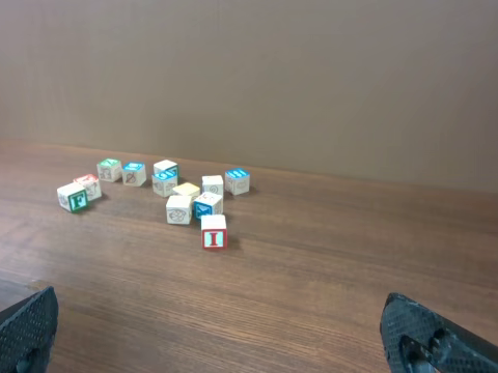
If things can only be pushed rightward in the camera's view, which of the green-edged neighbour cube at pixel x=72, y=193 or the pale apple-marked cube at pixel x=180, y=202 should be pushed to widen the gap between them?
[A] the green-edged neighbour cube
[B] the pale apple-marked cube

[B]

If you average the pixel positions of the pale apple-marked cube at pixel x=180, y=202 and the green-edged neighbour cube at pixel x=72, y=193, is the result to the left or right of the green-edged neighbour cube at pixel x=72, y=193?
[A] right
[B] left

[A]

